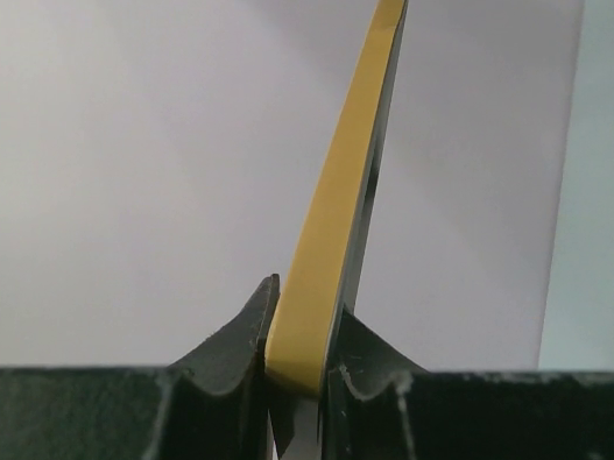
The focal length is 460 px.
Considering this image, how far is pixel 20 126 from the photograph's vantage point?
667mm

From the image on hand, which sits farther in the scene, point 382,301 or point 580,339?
point 382,301

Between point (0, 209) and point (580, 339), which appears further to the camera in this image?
point (0, 209)

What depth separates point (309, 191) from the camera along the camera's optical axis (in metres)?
0.669

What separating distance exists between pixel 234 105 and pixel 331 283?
0.612 metres

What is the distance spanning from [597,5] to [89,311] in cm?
82.9

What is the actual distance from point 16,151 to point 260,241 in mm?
386

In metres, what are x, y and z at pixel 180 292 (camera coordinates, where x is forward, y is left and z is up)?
(0.677, 0.190, -0.094)

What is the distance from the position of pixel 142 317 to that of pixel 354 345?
65.1 cm

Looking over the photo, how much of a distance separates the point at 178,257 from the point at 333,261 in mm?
614

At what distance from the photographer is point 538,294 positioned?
0.678m

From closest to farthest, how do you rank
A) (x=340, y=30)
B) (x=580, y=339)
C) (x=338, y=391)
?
(x=338, y=391) < (x=580, y=339) < (x=340, y=30)

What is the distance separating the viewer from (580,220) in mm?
600

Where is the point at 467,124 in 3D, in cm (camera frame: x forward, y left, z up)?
(66.6, -23.5, 15.4)

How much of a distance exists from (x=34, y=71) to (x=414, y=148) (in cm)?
56.9

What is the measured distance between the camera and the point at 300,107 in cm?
66.3

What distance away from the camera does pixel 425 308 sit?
2.233 feet

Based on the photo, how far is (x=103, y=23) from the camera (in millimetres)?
657

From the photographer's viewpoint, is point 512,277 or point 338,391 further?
point 512,277

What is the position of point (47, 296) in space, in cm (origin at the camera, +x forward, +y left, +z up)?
(68.0, 39.3, -10.1)

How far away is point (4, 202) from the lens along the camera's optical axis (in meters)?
0.674

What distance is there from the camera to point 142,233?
2.208ft

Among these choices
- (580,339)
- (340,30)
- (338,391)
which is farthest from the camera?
(340,30)
